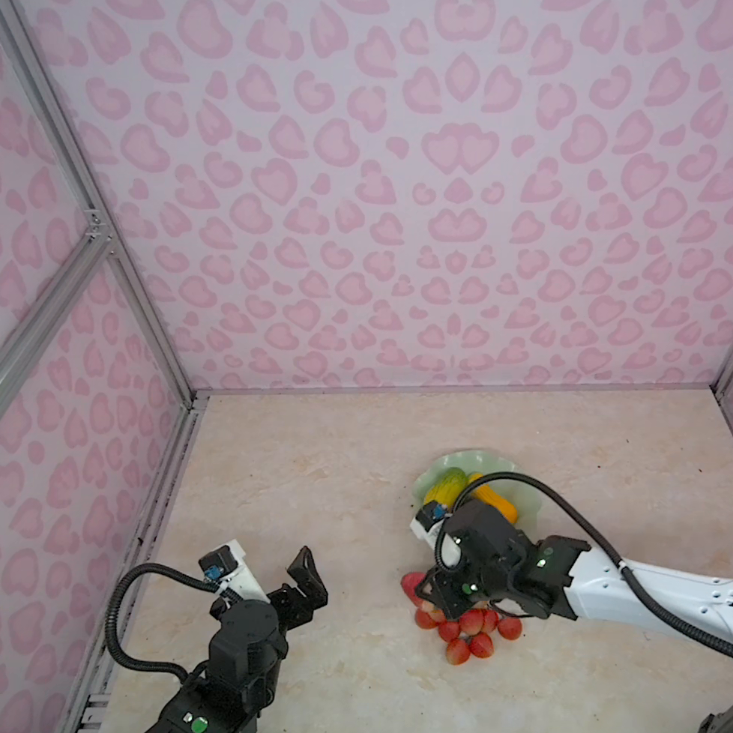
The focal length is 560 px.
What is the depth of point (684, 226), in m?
0.984
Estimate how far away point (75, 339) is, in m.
0.907
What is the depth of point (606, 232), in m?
0.995
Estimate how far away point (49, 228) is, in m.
0.837
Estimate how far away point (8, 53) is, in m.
0.747
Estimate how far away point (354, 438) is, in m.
1.159
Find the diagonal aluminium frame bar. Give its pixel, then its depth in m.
(17, 344), 0.747 m
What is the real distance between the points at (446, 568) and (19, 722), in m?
0.633
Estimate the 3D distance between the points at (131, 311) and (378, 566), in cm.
67.0
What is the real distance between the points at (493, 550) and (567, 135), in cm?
66.3
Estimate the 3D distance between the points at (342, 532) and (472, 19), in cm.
81.3
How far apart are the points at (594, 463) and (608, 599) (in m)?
0.582
